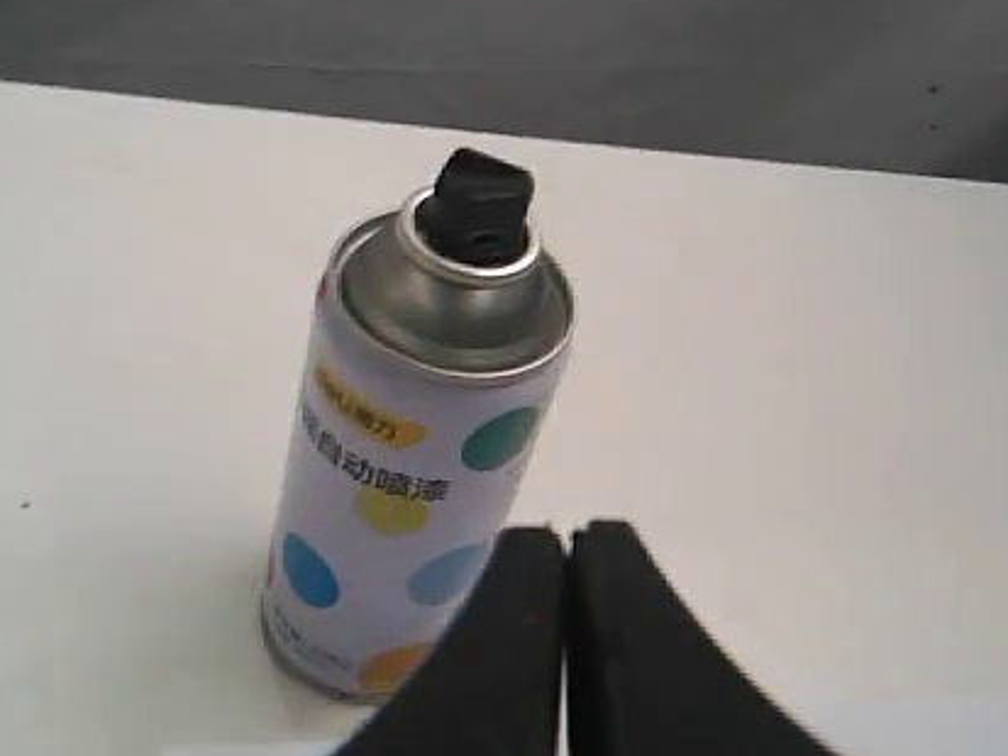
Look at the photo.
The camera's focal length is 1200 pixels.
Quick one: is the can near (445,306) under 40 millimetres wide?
Nope.
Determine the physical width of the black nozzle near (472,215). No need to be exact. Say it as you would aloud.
Twenty millimetres.
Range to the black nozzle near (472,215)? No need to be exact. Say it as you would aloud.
Two hundred forty-seven millimetres.
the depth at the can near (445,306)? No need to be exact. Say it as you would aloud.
Two hundred fifty-one millimetres.
